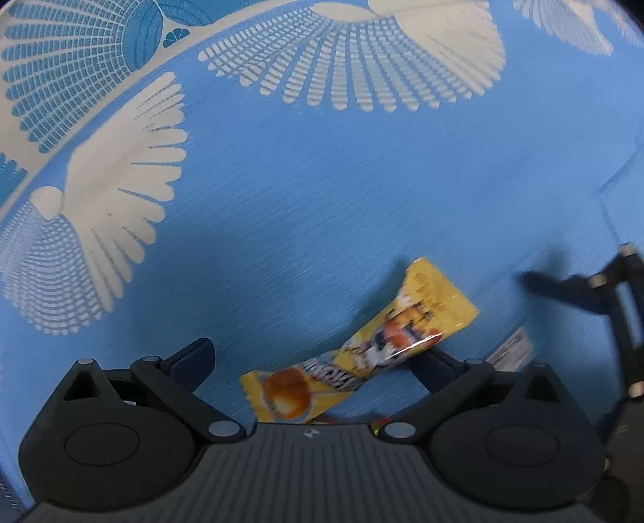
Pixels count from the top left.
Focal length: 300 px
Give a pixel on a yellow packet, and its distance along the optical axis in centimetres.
362,358, 12 centimetres

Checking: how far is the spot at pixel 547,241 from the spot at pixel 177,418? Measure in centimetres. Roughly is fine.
About 19 centimetres.

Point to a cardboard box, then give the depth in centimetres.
I can't see the cardboard box here.

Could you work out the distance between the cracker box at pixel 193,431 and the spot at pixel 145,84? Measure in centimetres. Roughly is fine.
I can't tell, because I don't see any cracker box.

